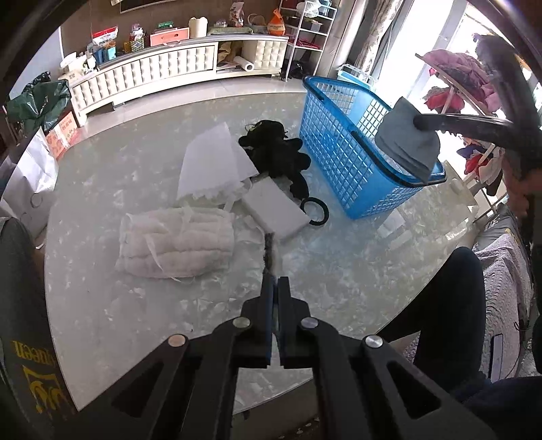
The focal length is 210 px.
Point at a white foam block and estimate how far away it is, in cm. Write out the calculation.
Position in the image: (274, 208)
Endpoints: (251, 187), (297, 233)
Size in the image = sqrt((297 - 251)**2 + (233 - 187)**2) = 65 px
Real size ~ 9.3 cm
Depth = focal length * real size / size in the image = 210 * 9.3 / 65 = 30.0 cm
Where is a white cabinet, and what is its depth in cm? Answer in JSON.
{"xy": [169, 71], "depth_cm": 102.5}
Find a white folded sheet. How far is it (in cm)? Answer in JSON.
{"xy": [213, 162], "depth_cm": 28.0}
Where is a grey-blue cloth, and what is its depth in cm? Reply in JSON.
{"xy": [408, 142], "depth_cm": 16.8}
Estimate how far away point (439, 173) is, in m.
0.256
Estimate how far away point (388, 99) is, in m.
1.620
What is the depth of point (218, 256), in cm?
23.9
